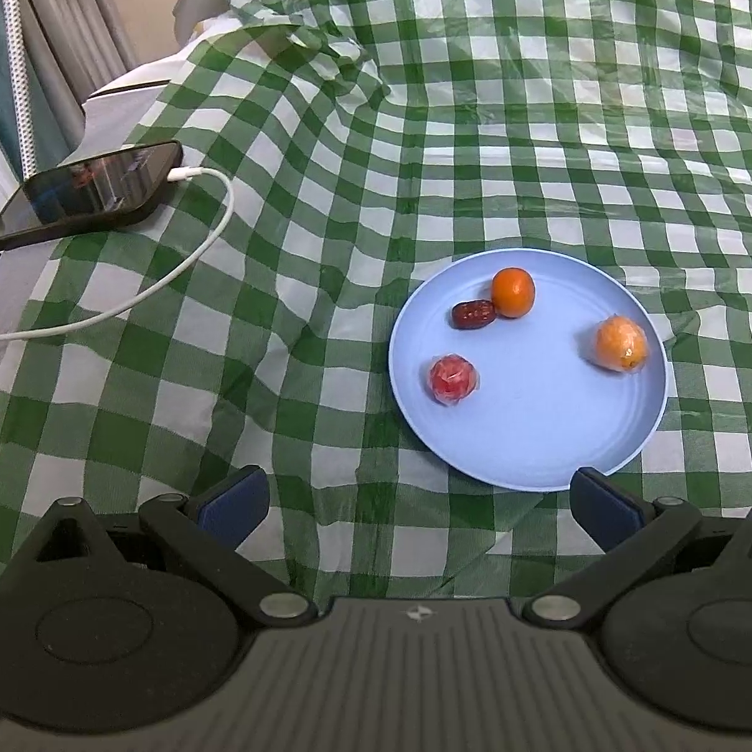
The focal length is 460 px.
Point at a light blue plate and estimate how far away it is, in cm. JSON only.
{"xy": [536, 441], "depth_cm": 29.7}
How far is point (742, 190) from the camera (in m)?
0.410
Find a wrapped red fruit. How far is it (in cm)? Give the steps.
Location: (452, 379)
Edge pixels: (428, 393), (472, 364)
Apparent size = sqrt((472 - 428)^2 + (393 - 364)^2) = 53 px
Real size ≈ 3.4 cm
Distance from the camera = focal length * real size / apparent size = 460 * 3.4 / 53 = 29.5 cm
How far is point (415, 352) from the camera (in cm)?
33.1
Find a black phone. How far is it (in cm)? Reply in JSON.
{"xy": [86, 193], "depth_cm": 22.7}
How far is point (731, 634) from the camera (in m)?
0.045
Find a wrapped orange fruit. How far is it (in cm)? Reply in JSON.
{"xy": [621, 343], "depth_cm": 30.0}
